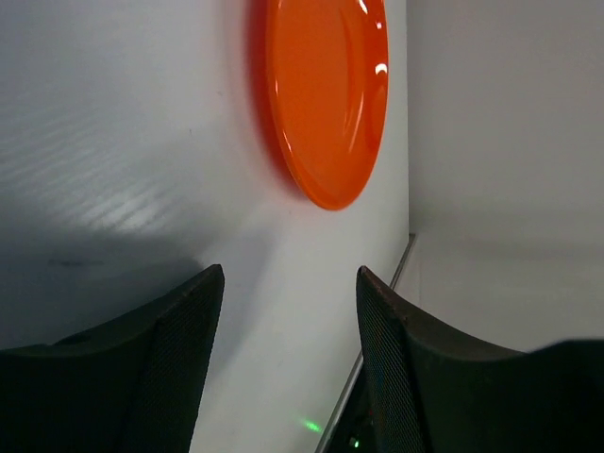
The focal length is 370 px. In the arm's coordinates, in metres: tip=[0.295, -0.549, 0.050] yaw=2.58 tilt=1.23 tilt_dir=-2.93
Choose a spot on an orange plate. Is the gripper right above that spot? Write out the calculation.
Orange plate: pixel (326, 44)
Spot straight below the gripper: (234, 263)
Offset right in the picture ~ 0.069 m
Offset up in the picture ~ 0.107 m
Picture right, in the arm's axes = (cos(yaw), sin(yaw)) = (cos(2.58), sin(2.58)) = (-0.846, 0.533)
Picture up, in the arm's axes = (-sin(yaw), cos(yaw)) = (-0.533, -0.846)
Move = offset right * picture right + offset up * picture up = 0.069 * (-0.846, 0.533) + 0.107 * (-0.533, -0.846) = (-0.115, -0.054) m
Goal = tip + move = (0.295, -0.549) + (-0.115, -0.054) = (0.180, -0.603) m
Distance to move = sqrt((-0.115)**2 + (-0.054)**2) = 0.127 m
Lined up (within 0.02 m)? 0.127 >= 0.02, so no
